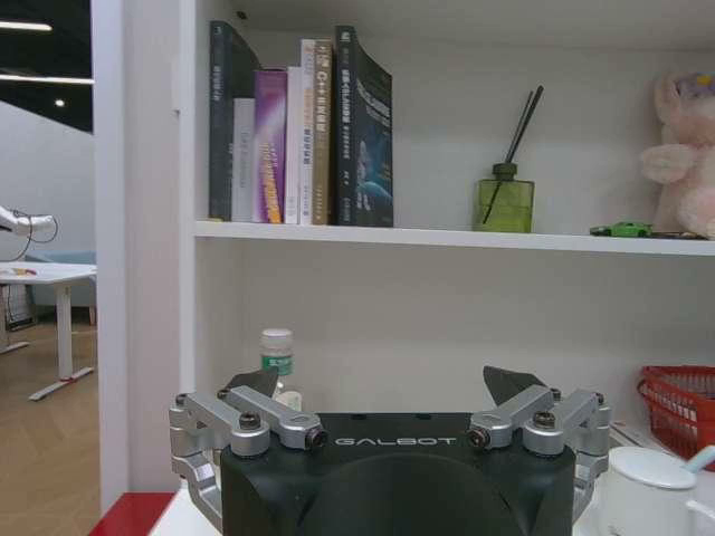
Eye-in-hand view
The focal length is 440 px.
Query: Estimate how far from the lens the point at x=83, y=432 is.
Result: roughly 90.2 in
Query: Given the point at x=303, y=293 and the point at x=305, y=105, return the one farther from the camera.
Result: the point at x=303, y=293
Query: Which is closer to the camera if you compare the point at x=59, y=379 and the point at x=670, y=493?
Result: the point at x=670, y=493
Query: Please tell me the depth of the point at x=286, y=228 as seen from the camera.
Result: roughly 20.9 in
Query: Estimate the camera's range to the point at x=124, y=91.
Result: roughly 29.5 in
